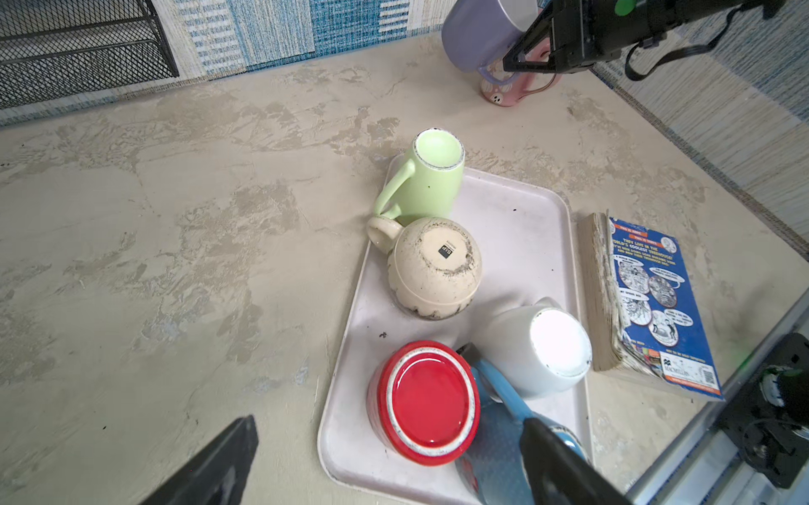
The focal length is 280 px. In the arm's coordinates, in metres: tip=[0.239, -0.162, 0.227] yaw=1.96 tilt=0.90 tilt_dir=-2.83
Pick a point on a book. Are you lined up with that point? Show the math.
Book: pixel (648, 296)
Where the gripper would land, going straight down: (366, 391)
Error right in the image ≈ 0.341 m
Error up in the image ≈ 0.095 m
Image right, in the arm's axes = (cos(yaw), sin(yaw)) = (cos(1.96), sin(1.96)) = (-0.379, 0.925)
Image up, in the arm's axes = (-sin(yaw), cos(yaw)) = (-0.925, -0.379)
Move = error right * image right + error up * image up = 0.341 * (-0.379, 0.925) + 0.095 * (-0.925, -0.379) = (-0.217, 0.279) m
Goal = tip + move = (0.239, -0.162) + (-0.217, 0.279) = (0.022, 0.117) m
Distance to move = sqrt((-0.217)^2 + 0.279^2) = 0.353 m
Lined up (within 0.02 m)? 0.353 >= 0.02, so no
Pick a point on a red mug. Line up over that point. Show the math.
Red mug: pixel (431, 402)
Where the gripper would land, going straight down: (366, 391)
Error right in the image ≈ 0.047 m
Error up in the image ≈ -0.005 m
Image right, in the arm's axes = (cos(yaw), sin(yaw)) = (cos(1.96), sin(1.96)) = (-0.379, 0.925)
Image up, in the arm's axes = (-sin(yaw), cos(yaw)) = (-0.925, -0.379)
Move = error right * image right + error up * image up = 0.047 * (-0.379, 0.925) + (-0.005) * (-0.925, -0.379) = (-0.013, 0.045) m
Goal = tip + move = (0.239, -0.162) + (-0.013, 0.045) = (0.226, -0.117) m
Distance to move = sqrt((-0.013)^2 + 0.045^2) = 0.047 m
Already lined up (within 0.02 m)? 0.047 >= 0.02, so no
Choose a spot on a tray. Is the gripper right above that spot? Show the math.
Tray: pixel (516, 227)
Where the gripper would land, going straight down: (366, 391)
Error right in the image ≈ 0.209 m
Error up in the image ≈ 0.194 m
Image right, in the arm's axes = (cos(yaw), sin(yaw)) = (cos(1.96), sin(1.96)) = (-0.379, 0.925)
Image up, in the arm's axes = (-sin(yaw), cos(yaw)) = (-0.925, -0.379)
Move = error right * image right + error up * image up = 0.209 * (-0.379, 0.925) + 0.194 * (-0.925, -0.379) = (-0.259, 0.120) m
Goal = tip + move = (0.239, -0.162) + (-0.259, 0.120) = (-0.020, -0.042) m
Distance to move = sqrt((-0.259)^2 + 0.120^2) = 0.285 m
Lined up (within 0.02 m)? 0.285 >= 0.02, so no
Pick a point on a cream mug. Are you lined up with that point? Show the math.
Cream mug: pixel (437, 271)
Where the gripper would land, going straight down: (366, 391)
Error right in the image ≈ 0.060 m
Error up in the image ≈ 0.094 m
Image right, in the arm's axes = (cos(yaw), sin(yaw)) = (cos(1.96), sin(1.96)) = (-0.379, 0.925)
Image up, in the arm's axes = (-sin(yaw), cos(yaw)) = (-0.925, -0.379)
Move = error right * image right + error up * image up = 0.060 * (-0.379, 0.925) + 0.094 * (-0.925, -0.379) = (-0.110, 0.020) m
Goal = tip + move = (0.239, -0.162) + (-0.110, 0.020) = (0.129, -0.142) m
Distance to move = sqrt((-0.110)^2 + 0.020^2) = 0.112 m
Lined up (within 0.02 m)? 0.112 >= 0.02, so no
